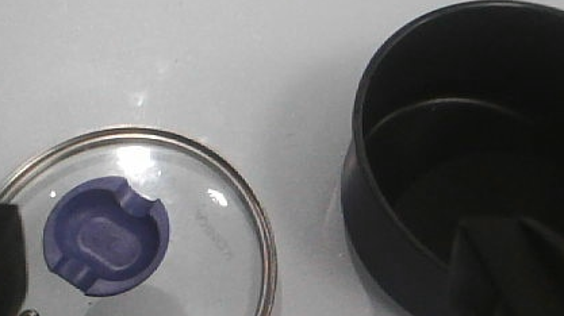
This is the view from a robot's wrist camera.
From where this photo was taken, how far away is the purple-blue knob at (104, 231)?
0.327 metres
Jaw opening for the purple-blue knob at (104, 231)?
0.060 metres
